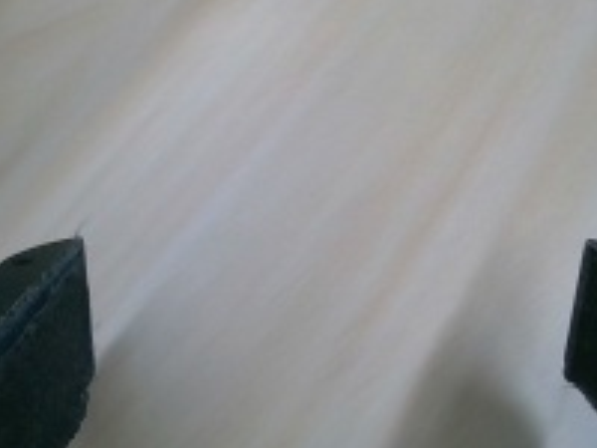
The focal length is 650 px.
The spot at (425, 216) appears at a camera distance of 0.127 m.
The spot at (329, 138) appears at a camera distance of 0.135 m.
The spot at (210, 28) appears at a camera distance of 0.146 m.
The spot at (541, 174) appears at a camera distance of 0.135 m.
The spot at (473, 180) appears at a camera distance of 0.133 m.
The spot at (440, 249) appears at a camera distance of 0.124 m.
